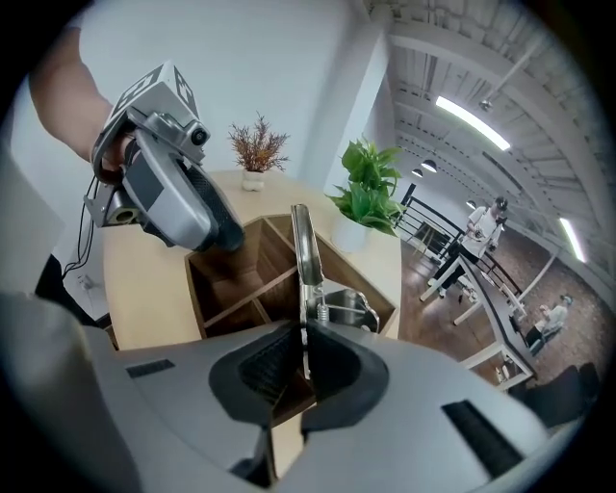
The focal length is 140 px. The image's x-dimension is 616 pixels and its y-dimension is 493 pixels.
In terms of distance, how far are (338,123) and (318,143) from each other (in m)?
0.271

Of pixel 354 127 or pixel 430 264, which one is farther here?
pixel 430 264

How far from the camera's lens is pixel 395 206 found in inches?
12.20

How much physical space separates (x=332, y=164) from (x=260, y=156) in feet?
3.413

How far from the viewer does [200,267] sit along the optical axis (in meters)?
0.172

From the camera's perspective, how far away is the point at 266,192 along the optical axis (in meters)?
0.608

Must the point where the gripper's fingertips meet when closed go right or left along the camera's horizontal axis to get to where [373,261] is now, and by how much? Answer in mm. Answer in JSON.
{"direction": "right", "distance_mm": 216}

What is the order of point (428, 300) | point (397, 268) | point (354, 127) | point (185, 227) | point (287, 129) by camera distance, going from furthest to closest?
point (428, 300) > point (354, 127) > point (287, 129) > point (397, 268) > point (185, 227)

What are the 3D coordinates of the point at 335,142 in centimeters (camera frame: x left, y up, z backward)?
(-28.7, 99.9, -118.1)

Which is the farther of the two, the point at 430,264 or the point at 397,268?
the point at 430,264

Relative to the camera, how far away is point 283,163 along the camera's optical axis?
115.0 cm

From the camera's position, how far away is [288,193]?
0.682 m

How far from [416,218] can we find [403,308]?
123.63 inches

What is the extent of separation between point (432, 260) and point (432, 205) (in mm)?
2445

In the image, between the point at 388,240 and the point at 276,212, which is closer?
the point at 276,212

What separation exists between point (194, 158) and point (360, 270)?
391 mm

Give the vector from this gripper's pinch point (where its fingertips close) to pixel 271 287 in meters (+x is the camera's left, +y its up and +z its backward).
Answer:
(0.023, 0.017, -0.022)

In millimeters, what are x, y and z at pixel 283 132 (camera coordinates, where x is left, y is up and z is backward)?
(164, 885, -937)

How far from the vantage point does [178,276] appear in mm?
194

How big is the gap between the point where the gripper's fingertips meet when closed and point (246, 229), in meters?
0.130

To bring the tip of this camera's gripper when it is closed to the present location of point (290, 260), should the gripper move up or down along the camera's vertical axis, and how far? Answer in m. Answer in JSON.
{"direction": "up", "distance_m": 0.039}

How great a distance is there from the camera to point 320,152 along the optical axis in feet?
4.192

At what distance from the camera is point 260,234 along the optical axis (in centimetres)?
20.3

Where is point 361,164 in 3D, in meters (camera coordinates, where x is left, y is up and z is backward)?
(-0.125, 0.186, -0.285)

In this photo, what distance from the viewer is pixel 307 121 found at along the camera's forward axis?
104.1 centimetres

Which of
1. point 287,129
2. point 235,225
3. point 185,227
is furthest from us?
point 287,129

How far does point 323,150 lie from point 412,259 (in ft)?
8.077
